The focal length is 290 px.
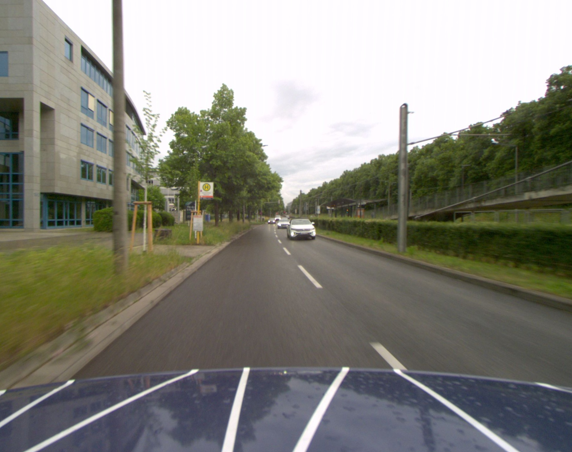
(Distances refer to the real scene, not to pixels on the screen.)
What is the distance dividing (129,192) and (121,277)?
3906 cm

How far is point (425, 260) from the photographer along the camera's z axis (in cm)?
1081

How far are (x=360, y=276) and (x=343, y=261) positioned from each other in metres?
2.87

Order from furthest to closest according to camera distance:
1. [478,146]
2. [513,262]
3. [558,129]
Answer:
[478,146] > [558,129] > [513,262]

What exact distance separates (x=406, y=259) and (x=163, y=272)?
26.6 ft

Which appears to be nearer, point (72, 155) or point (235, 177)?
point (235, 177)

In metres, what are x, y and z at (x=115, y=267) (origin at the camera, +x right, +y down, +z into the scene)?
(-3.19, 0.77, 5.08)

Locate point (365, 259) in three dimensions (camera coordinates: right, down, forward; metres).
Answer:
(2.98, 1.33, 12.08)

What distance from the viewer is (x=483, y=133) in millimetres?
54316

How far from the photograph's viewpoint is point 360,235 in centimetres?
2110

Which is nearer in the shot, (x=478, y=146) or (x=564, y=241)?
(x=564, y=241)

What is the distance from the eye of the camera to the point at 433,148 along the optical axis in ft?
250

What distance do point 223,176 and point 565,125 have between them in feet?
140

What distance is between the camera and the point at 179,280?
7380 millimetres

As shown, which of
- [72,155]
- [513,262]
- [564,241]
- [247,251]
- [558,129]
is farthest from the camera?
[558,129]

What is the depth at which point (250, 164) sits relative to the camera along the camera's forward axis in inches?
903

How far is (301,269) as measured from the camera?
9.93 metres

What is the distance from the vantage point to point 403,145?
38.3 ft

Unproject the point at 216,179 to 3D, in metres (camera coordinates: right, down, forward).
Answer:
(-5.71, -3.73, 22.73)

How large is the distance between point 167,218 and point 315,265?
31889 mm

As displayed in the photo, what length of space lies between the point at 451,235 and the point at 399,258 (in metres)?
1.89

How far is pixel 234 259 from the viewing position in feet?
38.9

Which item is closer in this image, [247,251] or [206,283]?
[206,283]
